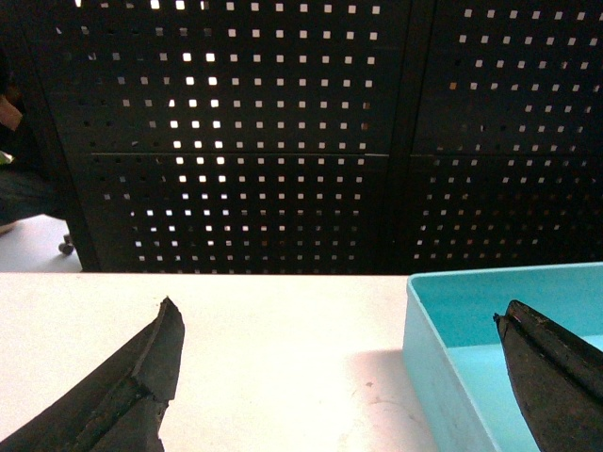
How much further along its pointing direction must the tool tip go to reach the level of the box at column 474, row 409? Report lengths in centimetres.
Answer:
7.3
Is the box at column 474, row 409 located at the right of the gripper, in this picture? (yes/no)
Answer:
yes
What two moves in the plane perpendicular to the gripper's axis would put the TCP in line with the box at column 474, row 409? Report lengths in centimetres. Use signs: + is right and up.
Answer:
(9.4, -14.4)
